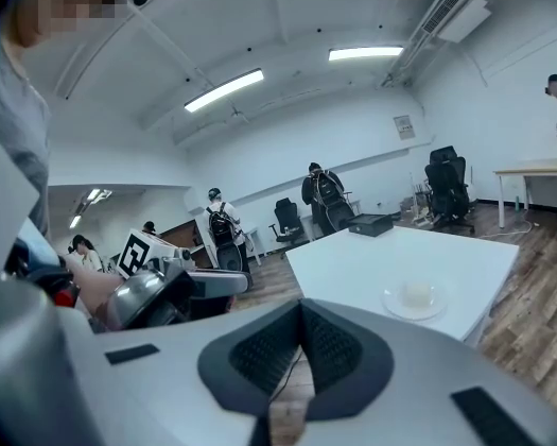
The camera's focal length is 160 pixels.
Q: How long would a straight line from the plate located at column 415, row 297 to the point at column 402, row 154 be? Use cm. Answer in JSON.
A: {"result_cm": 383.4}
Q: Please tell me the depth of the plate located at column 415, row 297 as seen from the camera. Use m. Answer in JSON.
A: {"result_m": 0.268}
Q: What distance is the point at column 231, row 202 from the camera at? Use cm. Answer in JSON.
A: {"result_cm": 346.2}
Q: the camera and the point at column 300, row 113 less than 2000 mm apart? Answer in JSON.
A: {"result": false}
